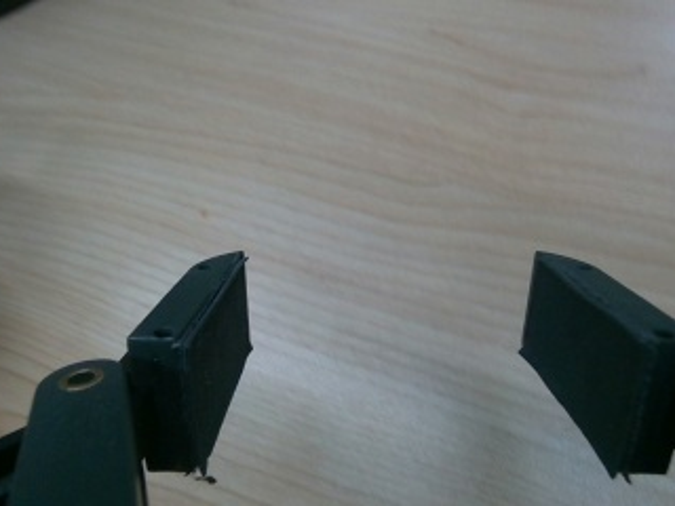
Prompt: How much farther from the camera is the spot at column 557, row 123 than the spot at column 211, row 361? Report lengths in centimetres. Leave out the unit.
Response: 11.1

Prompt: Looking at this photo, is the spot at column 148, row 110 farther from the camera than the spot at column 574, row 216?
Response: Yes

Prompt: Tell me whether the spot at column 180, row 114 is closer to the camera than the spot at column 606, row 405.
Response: No

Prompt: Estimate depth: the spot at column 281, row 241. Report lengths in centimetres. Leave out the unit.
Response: 16.7

